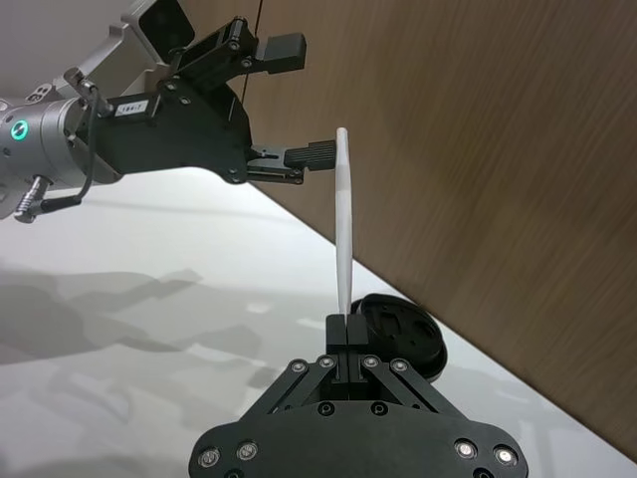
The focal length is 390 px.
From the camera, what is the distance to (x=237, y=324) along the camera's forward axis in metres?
0.41

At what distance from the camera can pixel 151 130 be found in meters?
0.23

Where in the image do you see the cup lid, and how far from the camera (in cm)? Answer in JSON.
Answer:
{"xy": [398, 325], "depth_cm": 31.5}

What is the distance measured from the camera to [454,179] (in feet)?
1.55

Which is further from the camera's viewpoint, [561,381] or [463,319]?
[463,319]

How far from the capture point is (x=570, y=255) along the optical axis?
407mm

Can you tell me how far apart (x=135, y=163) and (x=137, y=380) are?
7.29 inches

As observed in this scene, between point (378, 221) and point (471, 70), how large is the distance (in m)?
0.22

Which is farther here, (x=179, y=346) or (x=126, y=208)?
(x=126, y=208)

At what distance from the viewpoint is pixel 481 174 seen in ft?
1.48

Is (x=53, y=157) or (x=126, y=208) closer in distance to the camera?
(x=53, y=157)

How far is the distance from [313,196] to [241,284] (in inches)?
8.71

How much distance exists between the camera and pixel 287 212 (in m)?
0.67

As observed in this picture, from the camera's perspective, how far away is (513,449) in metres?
0.10

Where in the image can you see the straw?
(342, 220)

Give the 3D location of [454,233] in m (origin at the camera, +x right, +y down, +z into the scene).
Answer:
(0.167, -0.007, 0.488)

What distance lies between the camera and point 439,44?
0.45m

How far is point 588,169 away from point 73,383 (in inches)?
19.69

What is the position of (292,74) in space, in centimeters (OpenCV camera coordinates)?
(-4.4, -25.7, 60.9)
